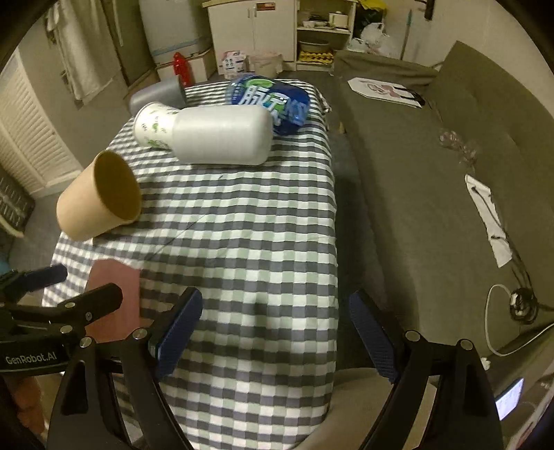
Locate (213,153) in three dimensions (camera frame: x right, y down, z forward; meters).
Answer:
(-0.067, -0.082, 0.207)

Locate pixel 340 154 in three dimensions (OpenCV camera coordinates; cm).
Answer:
(32.5, -40.3, 101.7)

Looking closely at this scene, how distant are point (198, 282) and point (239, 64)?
189.0cm

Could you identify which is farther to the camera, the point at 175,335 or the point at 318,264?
the point at 318,264

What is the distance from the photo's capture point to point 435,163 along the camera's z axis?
52.3 cm

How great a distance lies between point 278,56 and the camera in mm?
1234

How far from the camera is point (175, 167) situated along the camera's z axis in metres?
0.25

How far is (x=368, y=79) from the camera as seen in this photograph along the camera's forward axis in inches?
30.55

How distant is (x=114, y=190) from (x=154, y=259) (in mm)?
95

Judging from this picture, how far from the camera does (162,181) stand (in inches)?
9.21

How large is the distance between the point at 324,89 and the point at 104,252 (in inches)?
64.59

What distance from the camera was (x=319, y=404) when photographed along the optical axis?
12.3cm

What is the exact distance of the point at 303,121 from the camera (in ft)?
0.87

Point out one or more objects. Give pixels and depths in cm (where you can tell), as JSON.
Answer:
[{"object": "cup", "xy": [114, 314]}, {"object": "blue bottle", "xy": [269, 100], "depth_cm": 22.1}, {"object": "grey sofa", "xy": [432, 166], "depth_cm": 51.7}]

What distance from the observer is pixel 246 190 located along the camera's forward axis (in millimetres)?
219

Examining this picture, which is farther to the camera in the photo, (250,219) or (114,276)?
(250,219)

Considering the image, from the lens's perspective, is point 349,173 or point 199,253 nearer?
point 199,253

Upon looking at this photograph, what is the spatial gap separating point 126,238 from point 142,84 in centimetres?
186.6
